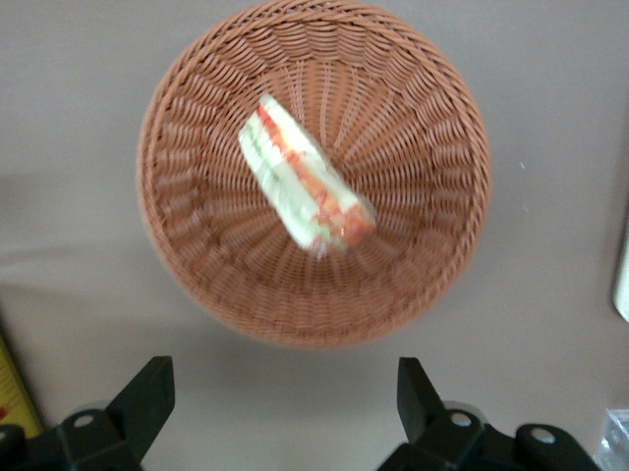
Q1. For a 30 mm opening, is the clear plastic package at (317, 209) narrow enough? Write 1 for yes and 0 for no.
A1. 0

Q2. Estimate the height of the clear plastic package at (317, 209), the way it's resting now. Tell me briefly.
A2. It stands 133 mm high.

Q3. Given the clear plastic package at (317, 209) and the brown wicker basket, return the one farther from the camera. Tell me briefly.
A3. The brown wicker basket is deeper.

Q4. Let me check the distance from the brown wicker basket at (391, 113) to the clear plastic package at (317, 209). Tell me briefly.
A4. Around 141 mm.

